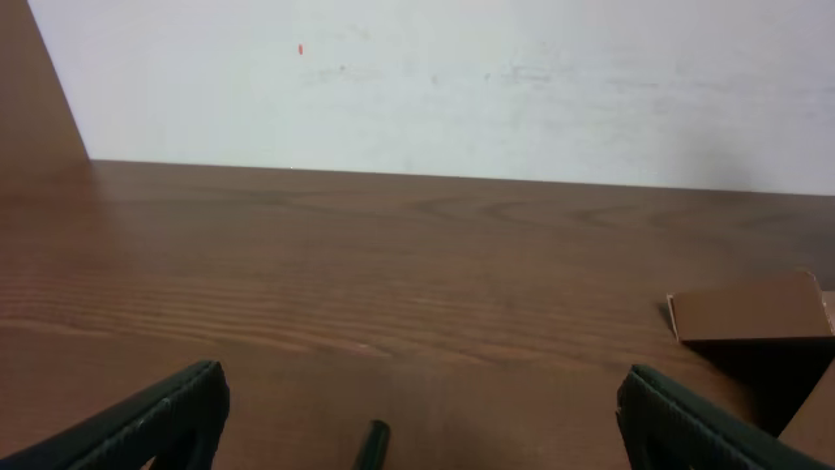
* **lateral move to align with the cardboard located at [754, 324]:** Right 22 centimetres
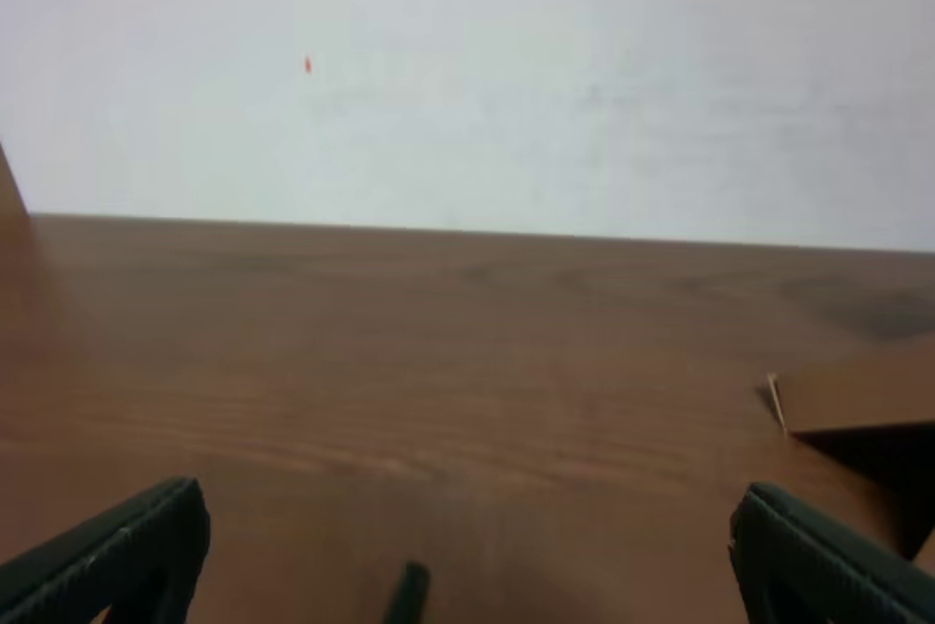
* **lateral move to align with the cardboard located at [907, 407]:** Right 22 centimetres
